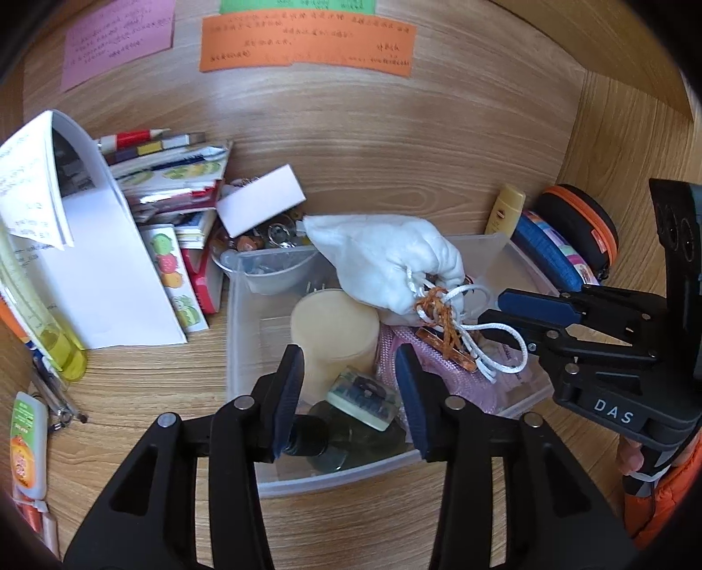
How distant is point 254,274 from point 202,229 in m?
0.05

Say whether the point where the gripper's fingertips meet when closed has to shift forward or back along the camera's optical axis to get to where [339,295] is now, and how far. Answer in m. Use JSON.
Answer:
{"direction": "forward", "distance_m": 0.042}

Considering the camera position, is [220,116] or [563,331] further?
[220,116]

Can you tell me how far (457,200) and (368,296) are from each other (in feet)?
0.87

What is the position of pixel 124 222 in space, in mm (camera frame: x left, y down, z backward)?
(142, -39, -121)

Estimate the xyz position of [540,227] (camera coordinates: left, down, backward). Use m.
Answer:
(-0.265, -0.080, -0.305)

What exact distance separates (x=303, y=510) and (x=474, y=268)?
26.8 cm

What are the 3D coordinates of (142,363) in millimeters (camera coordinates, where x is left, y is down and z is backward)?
(188, 71, -182)

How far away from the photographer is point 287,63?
7.18 inches

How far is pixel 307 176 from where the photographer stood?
269 mm

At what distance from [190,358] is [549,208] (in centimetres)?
48.7

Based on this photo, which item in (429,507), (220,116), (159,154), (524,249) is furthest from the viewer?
(524,249)

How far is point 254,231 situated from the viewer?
0.715ft

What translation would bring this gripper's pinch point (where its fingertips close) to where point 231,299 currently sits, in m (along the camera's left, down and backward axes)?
(0.074, -0.025, -0.026)

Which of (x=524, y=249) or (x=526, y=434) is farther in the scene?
(x=524, y=249)

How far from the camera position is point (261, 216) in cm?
20.8

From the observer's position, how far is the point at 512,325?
5.10 inches

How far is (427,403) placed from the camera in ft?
0.26

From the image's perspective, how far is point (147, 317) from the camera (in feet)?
0.59

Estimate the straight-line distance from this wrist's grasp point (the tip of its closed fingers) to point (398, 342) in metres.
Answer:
0.05

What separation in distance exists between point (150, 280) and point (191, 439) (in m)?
0.15

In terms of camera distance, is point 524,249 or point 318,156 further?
point 524,249

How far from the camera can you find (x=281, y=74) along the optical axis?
18.9cm

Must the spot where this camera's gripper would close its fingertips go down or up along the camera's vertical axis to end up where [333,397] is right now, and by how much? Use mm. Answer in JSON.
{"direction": "down", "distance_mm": 20}

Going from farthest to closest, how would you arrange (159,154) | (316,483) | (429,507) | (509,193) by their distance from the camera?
(509,193) → (159,154) → (429,507) → (316,483)

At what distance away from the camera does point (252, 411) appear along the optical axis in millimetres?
73

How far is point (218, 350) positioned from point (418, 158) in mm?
292
